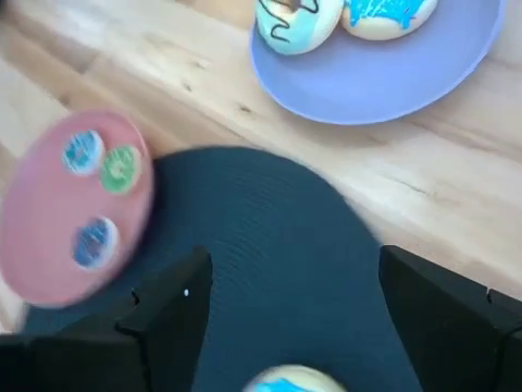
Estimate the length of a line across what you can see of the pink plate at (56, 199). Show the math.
Real size: about 19.5 cm
Edge pixels: (35, 304), (116, 114)
Size in pixels = sqrt((116 - 35)^2 + (304 - 114)^2) = 207 px
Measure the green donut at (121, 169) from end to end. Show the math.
Real size: about 4.6 cm
Edge pixels: (120, 147), (120, 193)
Size in pixels = 193 - 147 = 46 px
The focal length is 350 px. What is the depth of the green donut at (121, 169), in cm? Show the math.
Depth = focal length * real size / size in pixels = 350 * 4.6 / 46 = 35.0 cm
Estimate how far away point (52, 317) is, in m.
0.347
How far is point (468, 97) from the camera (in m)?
0.265
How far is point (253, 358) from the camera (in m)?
0.267
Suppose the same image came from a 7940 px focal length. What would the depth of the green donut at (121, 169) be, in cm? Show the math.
Depth = focal length * real size / size in pixels = 7940 * 4.6 / 46 = 794.0 cm
